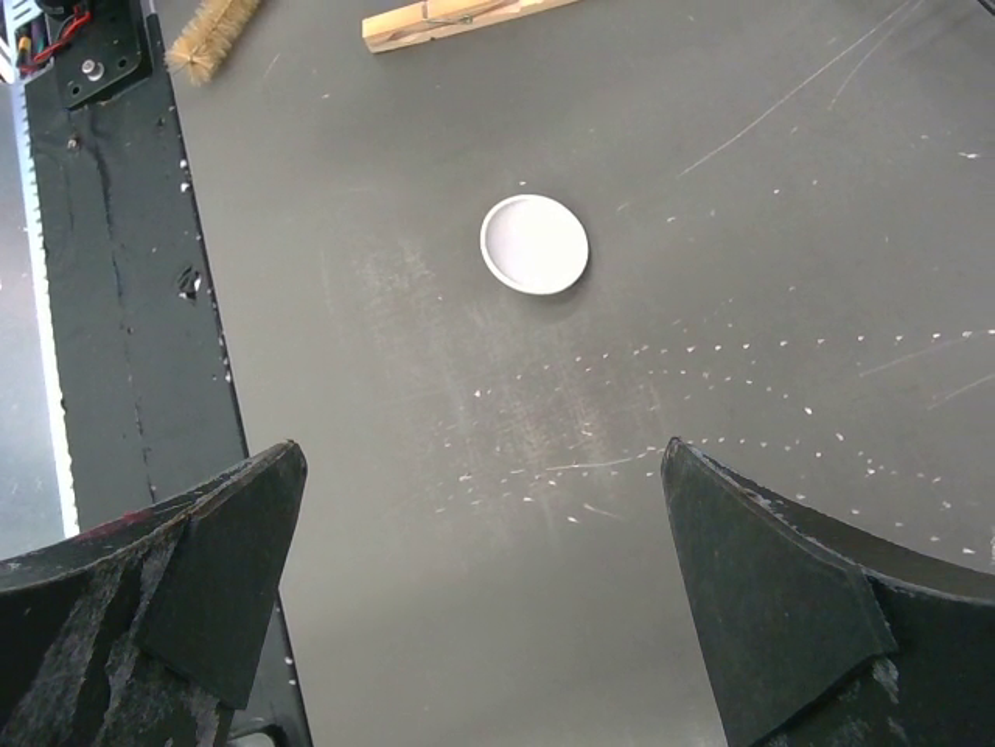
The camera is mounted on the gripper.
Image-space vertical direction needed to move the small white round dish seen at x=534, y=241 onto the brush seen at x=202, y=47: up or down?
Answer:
up
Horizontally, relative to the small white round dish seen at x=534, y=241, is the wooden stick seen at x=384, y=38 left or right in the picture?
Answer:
left
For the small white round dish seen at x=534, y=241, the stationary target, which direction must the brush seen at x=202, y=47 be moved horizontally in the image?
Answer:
right
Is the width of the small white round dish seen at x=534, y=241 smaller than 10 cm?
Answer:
yes
